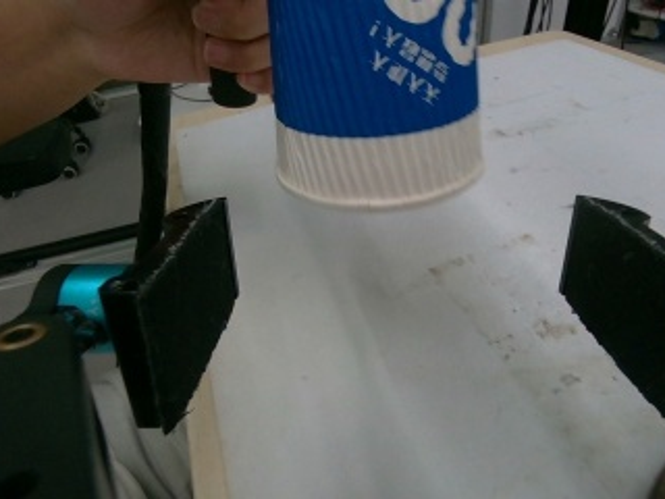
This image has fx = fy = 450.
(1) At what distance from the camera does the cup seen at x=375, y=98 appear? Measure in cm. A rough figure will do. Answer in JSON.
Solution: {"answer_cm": 12}
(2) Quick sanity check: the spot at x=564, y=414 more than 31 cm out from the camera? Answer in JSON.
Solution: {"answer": false}
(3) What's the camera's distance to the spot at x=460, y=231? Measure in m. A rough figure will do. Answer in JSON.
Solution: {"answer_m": 0.30}
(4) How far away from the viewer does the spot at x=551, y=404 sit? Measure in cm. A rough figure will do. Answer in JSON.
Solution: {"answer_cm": 20}
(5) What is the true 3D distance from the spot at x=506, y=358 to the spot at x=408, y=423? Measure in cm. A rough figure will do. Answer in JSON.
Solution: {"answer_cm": 6}
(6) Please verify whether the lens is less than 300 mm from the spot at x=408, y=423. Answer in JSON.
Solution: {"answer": true}
